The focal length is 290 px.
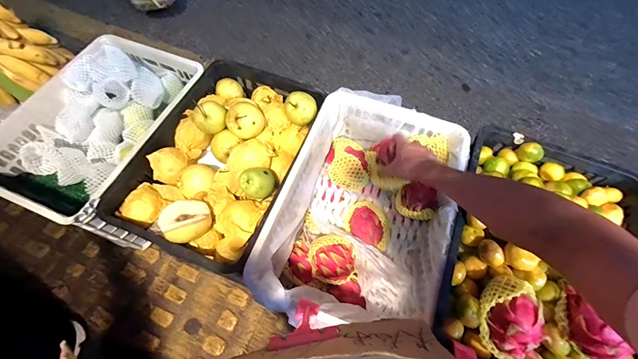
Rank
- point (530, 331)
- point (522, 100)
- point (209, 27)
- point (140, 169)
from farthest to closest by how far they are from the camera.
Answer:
point (209, 27)
point (522, 100)
point (140, 169)
point (530, 331)

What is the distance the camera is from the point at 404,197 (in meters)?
0.666

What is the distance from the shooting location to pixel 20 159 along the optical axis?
0.729 m

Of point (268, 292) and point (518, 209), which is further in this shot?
point (268, 292)

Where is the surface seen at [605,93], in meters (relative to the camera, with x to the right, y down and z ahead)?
(1.330, -0.399, 1.335)

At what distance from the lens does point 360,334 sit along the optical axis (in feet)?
1.139

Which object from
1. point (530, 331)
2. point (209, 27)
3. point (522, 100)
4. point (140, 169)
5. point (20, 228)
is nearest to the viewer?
point (530, 331)

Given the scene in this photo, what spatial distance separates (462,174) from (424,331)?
0.252 meters

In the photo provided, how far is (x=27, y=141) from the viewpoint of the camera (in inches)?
29.08

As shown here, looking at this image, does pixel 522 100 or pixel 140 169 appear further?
pixel 522 100

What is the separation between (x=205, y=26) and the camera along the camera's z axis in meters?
1.492

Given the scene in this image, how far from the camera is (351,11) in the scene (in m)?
1.534

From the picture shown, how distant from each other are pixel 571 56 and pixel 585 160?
1188 mm

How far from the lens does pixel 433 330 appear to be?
48.5 centimetres

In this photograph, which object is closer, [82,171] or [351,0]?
[82,171]

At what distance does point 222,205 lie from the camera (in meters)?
0.624

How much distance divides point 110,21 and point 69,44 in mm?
253

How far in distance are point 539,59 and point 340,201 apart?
4.553ft

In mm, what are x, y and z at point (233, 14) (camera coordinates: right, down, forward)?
(-454, -876, 1526)

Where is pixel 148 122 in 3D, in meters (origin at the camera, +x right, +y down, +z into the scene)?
(-0.474, -0.159, 0.798)

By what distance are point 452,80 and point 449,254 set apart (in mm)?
1061

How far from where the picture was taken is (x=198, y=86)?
765 mm

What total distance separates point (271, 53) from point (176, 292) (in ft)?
3.611
